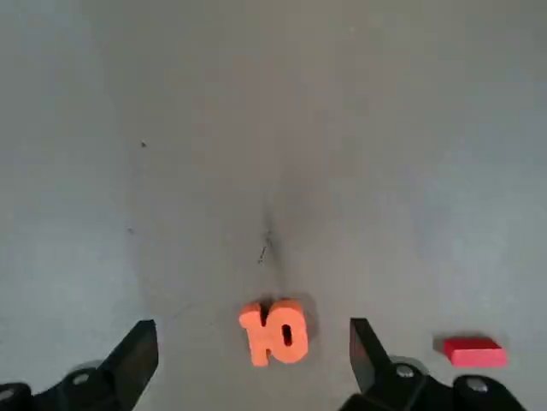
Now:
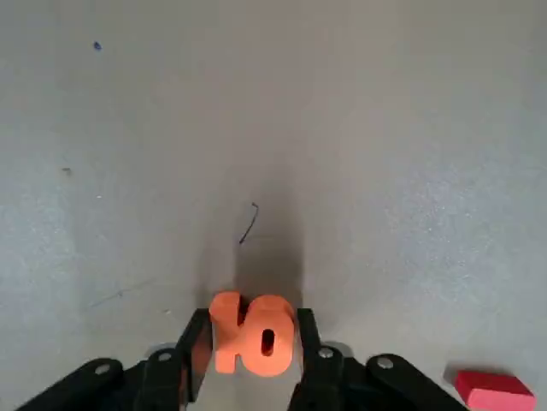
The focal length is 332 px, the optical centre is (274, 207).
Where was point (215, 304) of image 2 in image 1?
[243, 313]
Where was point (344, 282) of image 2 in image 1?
[339, 282]
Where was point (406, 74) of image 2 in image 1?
[353, 127]
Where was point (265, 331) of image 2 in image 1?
[283, 327]
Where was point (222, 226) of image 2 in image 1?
[243, 253]
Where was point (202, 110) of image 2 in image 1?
[218, 174]
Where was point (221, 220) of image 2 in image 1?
[242, 248]
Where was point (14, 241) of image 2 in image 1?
[96, 287]
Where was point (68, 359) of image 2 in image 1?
hidden
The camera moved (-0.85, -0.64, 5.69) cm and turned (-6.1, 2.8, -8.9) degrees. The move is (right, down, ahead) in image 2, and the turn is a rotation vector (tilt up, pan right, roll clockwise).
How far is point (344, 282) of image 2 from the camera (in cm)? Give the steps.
Same point in image 1: (339, 282)
Lens distortion: small
With the camera's turn undone = (339, 282) rotated by (6.1, -2.8, 8.9) degrees = (312, 253)
Parallax in x = 312 - 344 = -32 px
Pixels from centre = 312 - 274 = 38 px
Depth = (focal length * move right - pixels from centre * move ahead) / parallax = (332 * (-0.85) - 38 * 5.69) / (-32) = (-282.2 - 216.22) / (-32) = -498.42 / (-32) = 15.6 cm
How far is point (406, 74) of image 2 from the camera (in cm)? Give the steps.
Same point in image 1: (353, 127)
Lens distortion: small
With the camera's turn undone = (353, 127) rotated by (6.1, -2.8, 8.9) degrees = (353, 102)
Parallax in x = 353 - 406 = -53 px
Pixels from centre = 353 - 274 = 79 px
Depth = (focal length * move right - pixels from centre * move ahead) / parallax = (332 * (-0.85) - 79 * 5.69) / (-53) = (-282.2 - 449.51) / (-53) = -731.71 / (-53) = 13.8 cm
